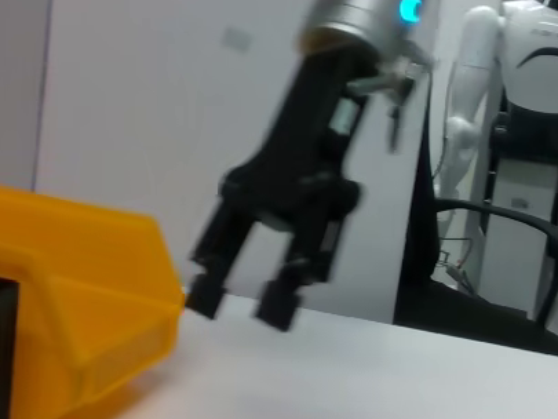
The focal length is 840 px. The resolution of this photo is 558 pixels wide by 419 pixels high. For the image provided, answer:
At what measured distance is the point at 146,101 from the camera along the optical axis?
879mm

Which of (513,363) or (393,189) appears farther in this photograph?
(393,189)

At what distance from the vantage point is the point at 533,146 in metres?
2.363

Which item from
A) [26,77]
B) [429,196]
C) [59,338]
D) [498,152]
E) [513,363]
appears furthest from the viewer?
[498,152]

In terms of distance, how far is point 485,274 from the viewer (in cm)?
252.8

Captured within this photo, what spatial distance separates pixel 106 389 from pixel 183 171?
1.247 feet

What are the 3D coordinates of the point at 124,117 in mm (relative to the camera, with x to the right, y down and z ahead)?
(-162, -97, 885)

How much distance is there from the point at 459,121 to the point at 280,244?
1.528m

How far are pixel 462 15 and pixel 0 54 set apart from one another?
206.6cm

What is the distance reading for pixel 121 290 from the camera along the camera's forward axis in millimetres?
638

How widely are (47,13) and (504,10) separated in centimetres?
166.6

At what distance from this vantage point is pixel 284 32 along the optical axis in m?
0.848

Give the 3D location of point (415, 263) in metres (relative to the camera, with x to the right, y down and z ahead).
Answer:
(0.327, 0.130, 2.009)

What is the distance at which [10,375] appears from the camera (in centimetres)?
49.2

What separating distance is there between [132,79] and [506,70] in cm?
163.7

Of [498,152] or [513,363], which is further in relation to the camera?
[498,152]

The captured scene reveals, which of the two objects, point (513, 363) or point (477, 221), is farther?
point (477, 221)

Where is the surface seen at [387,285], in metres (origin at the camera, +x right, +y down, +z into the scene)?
(0.115, 0.081, 0.887)

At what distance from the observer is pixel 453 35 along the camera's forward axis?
2.645 meters

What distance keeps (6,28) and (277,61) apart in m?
0.264

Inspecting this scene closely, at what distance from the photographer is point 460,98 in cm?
231.1

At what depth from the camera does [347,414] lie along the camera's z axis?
2.020 feet

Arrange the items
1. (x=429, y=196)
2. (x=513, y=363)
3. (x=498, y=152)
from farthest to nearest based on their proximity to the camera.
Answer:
(x=498, y=152)
(x=429, y=196)
(x=513, y=363)
